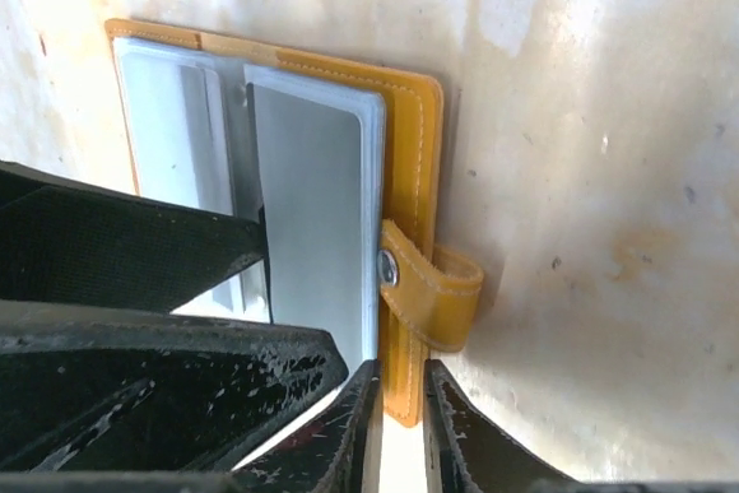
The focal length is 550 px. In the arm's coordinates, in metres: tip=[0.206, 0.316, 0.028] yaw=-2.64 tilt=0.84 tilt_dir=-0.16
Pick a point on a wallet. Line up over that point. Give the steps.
Wallet: at (431, 287)
Spot straight below the gripper: (435, 352)
Error right in the picture ≈ 0.012 m
Error up in the picture ≈ 0.028 m
Picture right, in the arm's axes = (cos(yaw), sin(yaw)) = (cos(-2.64), sin(-2.64)) = (-0.877, -0.481)
Picture up, in the arm's axes = (-sin(yaw), cos(yaw)) = (0.481, -0.877)
Move = error right · picture right + error up · picture up = 0.012 · (-0.877, -0.481) + 0.028 · (0.481, -0.877) = (0.003, -0.030) m
Goal = tip + move = (0.206, 0.316) + (0.003, -0.030) = (0.209, 0.286) m
Length of the move = √(0.003² + (-0.030)²) = 0.030 m
Lined up before moving (within 0.02 m)? 0.030 ≥ 0.02, so no
